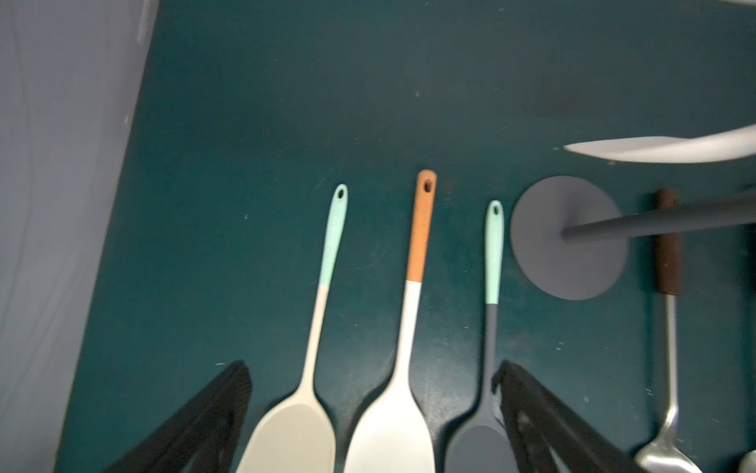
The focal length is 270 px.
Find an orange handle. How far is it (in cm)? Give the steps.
Position in the image: (426, 178)
Endpoints: (412, 280), (428, 170)
Apparent size = sqrt((428 - 412)^2 + (280 - 170)^2) = 111 px
Actual size: about 12.2 cm
Depth = focal length * actual size / apparent size = 270 * 12.2 / 111 = 29.7 cm
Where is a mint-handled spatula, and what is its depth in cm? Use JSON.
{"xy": [478, 450], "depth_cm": 28.4}
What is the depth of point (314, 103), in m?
0.341
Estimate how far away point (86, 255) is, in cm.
32.0
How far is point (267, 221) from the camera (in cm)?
32.1
